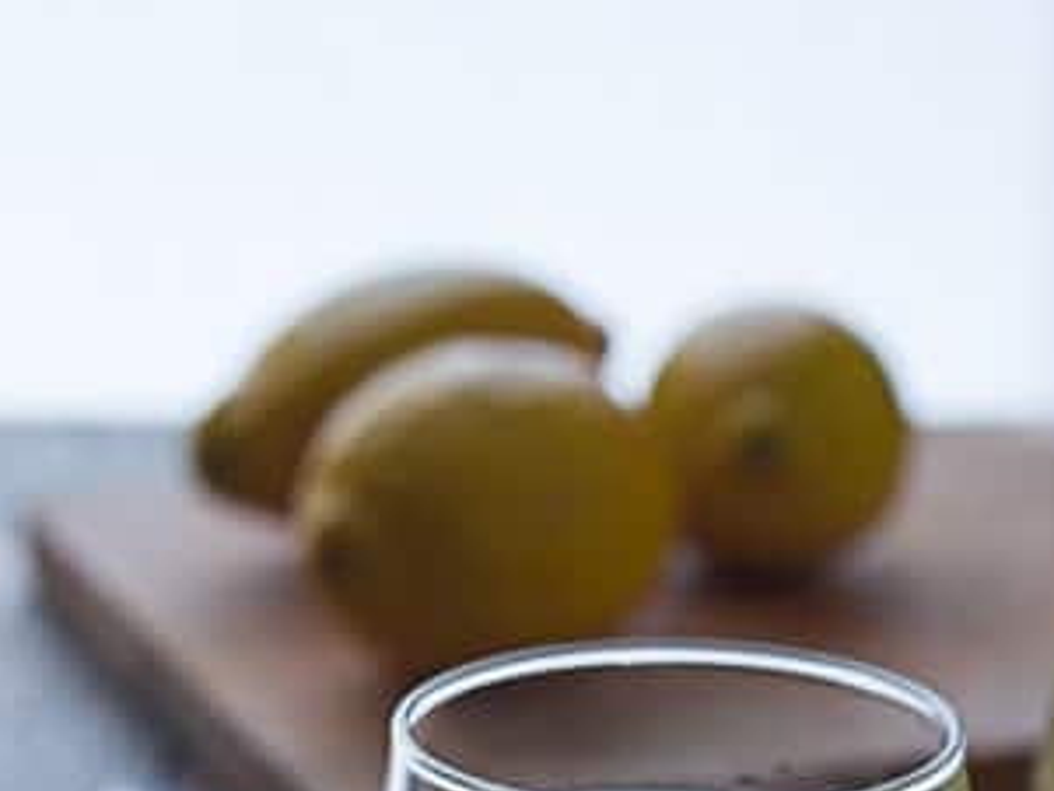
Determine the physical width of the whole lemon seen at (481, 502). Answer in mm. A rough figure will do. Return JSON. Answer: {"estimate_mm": 68}
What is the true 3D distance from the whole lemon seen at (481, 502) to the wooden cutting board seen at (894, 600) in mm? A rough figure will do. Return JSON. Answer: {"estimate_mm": 124}
